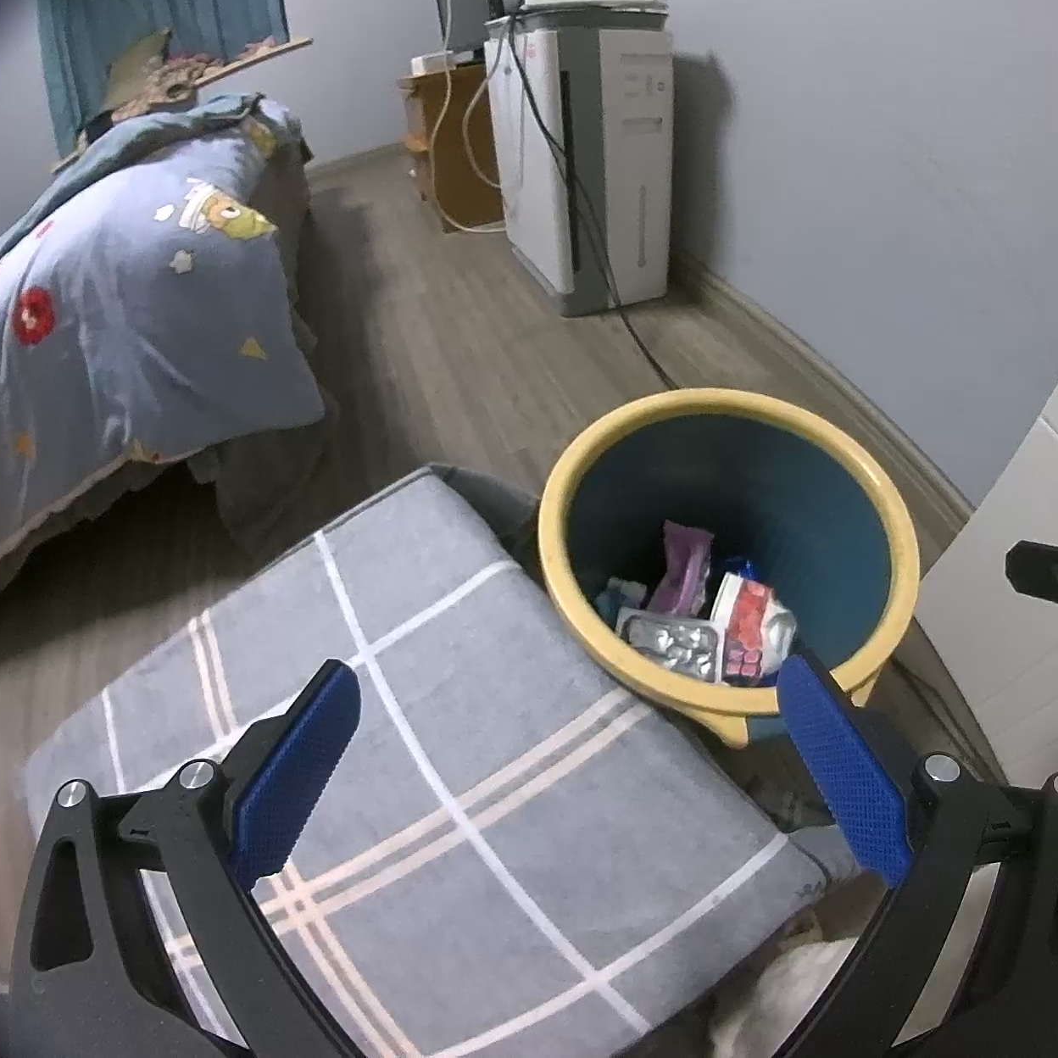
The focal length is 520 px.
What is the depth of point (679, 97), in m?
0.730
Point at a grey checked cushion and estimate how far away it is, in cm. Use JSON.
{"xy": [436, 754], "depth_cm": 27.5}
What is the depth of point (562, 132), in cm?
68.1
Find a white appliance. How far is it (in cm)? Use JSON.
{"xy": [605, 177], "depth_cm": 76.6}
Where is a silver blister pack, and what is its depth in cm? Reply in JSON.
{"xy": [673, 639], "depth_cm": 43.0}
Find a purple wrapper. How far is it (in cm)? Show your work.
Position in the image: (686, 563)
Edges: (674, 615), (692, 527)
Span in the image = √((692 - 674)² + (615 - 527)²) = 90 px
Physical span ≈ 8.4 cm
Distance from the camera = focal length · physical span / span in the image = 520 · 8.4 / 90 = 48.5 cm
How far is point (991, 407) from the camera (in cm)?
46.9
